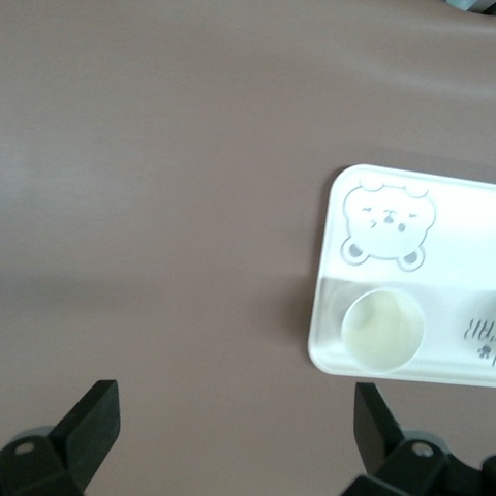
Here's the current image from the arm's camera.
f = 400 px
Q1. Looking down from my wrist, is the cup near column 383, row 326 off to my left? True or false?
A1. False

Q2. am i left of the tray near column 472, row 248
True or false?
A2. True

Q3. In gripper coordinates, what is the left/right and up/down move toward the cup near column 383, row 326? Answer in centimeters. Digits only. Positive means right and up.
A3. [13.6, -3.5]

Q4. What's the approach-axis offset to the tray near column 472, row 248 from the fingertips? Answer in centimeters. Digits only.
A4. 27.5

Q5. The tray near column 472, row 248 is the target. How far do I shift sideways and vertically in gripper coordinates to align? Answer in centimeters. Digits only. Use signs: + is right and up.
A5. [24.0, 4.3]

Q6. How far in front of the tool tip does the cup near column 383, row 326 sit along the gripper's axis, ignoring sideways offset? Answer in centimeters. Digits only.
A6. 24.7

